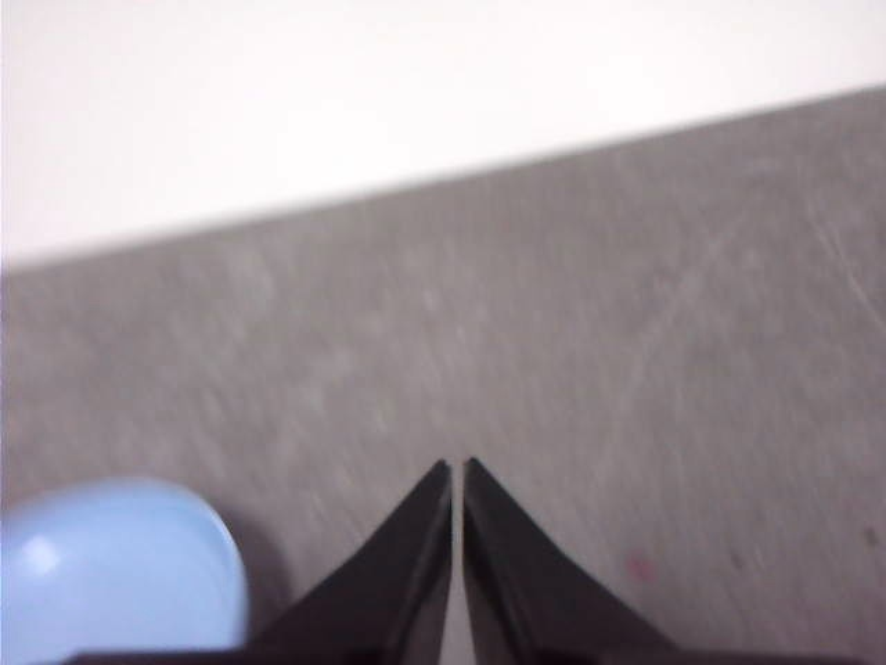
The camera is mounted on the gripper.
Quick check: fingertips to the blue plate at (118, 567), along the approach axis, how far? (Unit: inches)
5.4 in more.
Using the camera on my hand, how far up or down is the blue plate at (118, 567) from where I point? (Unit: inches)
Nudge it 5.6 in down.
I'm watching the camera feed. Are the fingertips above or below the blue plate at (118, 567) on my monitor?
The fingertips appear above the blue plate at (118, 567) in the photo.
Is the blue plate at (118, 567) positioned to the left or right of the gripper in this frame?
The blue plate at (118, 567)? left.
